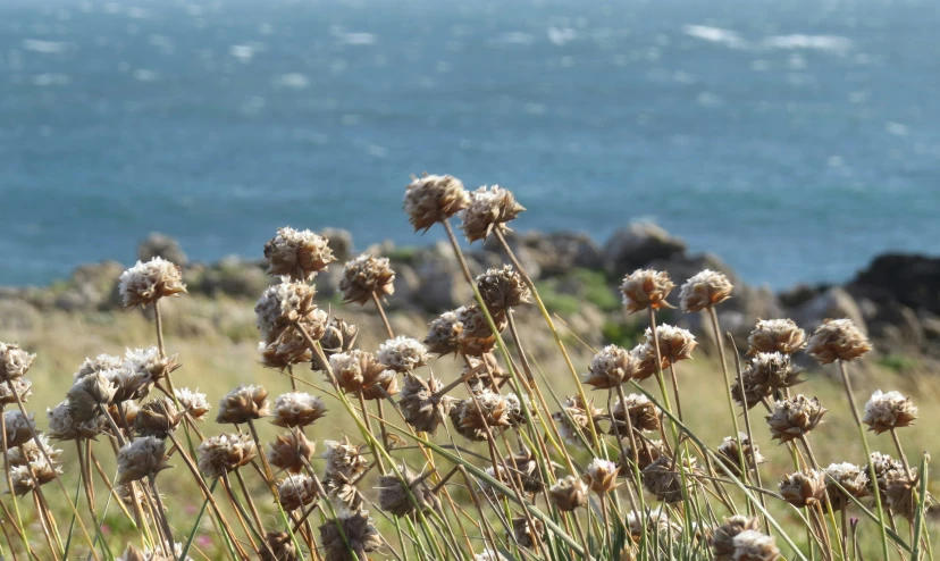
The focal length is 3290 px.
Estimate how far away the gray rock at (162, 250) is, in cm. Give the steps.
Edges: (137, 249), (187, 257)
Actual span ~ 33.4 cm
Span in the image = sqrt((187 - 137)**2 + (257 - 249)**2) = 51 px
Distance = focal length * actual span / span in the image = 3290 * 33.4 / 51 = 2154.6 cm
